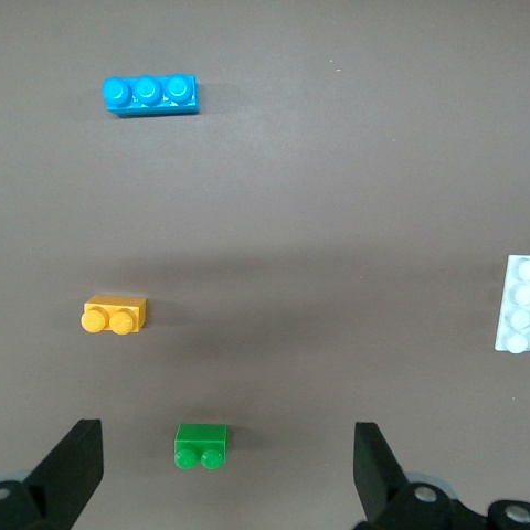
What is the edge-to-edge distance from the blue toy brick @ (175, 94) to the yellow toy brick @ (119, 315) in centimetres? 20.2
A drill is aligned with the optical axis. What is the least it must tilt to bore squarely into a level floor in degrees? 12
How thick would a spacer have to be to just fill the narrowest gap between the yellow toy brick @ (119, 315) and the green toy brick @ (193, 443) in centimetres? 14.7
